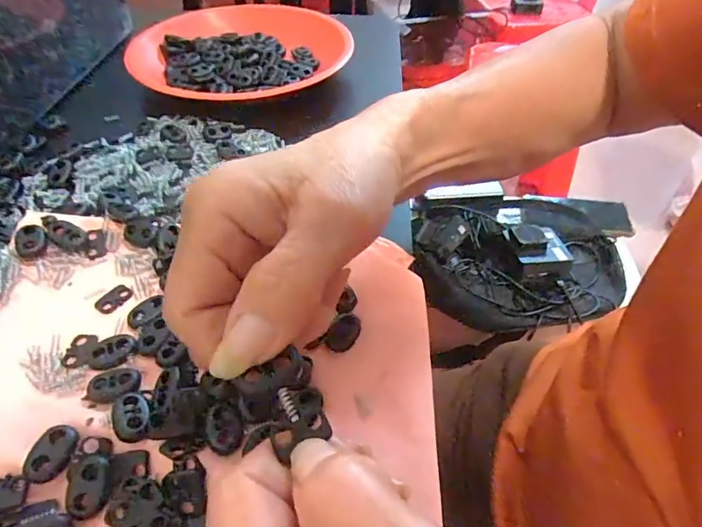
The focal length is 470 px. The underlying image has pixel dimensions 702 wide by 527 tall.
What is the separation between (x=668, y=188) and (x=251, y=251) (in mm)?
1603

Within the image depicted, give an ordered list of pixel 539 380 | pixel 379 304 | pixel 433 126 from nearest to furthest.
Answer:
1. pixel 433 126
2. pixel 379 304
3. pixel 539 380

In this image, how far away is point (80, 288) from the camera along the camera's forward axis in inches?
10.15

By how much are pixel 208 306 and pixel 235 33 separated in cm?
39.0

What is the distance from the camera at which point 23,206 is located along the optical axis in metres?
0.300

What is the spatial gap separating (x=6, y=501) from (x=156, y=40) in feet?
1.251

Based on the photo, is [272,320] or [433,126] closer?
[272,320]

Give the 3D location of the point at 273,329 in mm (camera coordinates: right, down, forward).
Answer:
(-24, 20, 144)

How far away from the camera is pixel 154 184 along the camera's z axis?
12.48 inches

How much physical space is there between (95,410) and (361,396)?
0.380 ft

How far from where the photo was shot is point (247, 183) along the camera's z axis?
0.153 m

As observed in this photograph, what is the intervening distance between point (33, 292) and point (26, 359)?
0.043m

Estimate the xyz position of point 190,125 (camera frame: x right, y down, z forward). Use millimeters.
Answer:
(-123, -106, 358)

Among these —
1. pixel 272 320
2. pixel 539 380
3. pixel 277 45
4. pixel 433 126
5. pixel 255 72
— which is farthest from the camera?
pixel 277 45

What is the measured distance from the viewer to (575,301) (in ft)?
1.938

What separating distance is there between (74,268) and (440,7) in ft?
4.313

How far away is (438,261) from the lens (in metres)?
0.640

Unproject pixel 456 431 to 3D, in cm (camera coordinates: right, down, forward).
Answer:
(8.6, 13.7, 38.0)

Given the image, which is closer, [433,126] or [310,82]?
[433,126]

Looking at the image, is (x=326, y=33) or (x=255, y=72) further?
(x=326, y=33)

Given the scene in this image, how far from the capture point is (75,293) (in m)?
0.256

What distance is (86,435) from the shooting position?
19.9cm

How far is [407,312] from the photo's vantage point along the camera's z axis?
0.241 m
